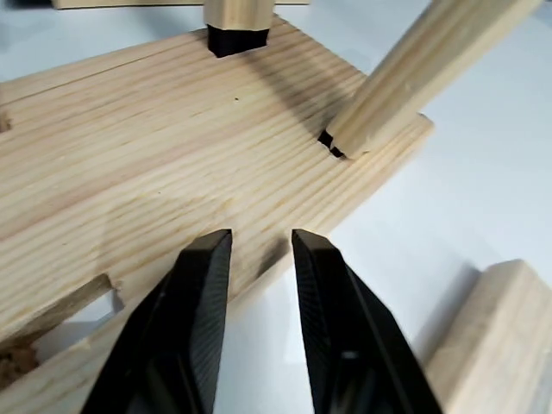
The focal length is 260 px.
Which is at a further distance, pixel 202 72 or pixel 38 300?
pixel 202 72

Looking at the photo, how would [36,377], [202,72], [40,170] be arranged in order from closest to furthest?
[36,377]
[40,170]
[202,72]

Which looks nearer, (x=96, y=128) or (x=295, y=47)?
(x=96, y=128)

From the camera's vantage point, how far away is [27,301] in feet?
0.29

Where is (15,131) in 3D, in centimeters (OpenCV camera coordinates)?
(-11.4, -4.1, 11.6)

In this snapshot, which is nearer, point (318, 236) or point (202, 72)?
point (318, 236)

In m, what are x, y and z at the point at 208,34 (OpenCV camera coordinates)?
(-0.036, -0.113, 0.159)

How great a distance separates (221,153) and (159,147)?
0.03 meters

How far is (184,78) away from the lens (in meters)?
0.15

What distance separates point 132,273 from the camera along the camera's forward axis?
0.10 metres

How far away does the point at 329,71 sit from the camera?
0.564 ft

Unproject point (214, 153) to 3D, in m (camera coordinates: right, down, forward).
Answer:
(-0.026, -0.033, 0.128)

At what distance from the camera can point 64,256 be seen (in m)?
0.10

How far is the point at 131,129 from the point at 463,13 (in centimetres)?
13.8

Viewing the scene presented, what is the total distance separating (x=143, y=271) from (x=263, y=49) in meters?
0.16

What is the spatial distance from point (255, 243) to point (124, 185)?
0.202ft

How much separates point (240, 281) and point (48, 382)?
0.218 feet

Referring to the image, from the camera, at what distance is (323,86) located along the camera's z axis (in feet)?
0.54

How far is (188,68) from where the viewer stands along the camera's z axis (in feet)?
0.50

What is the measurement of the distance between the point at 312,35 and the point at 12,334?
0.26 meters

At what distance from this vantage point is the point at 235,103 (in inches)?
5.74

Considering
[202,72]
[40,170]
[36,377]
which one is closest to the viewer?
[36,377]

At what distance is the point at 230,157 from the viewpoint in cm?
12.9
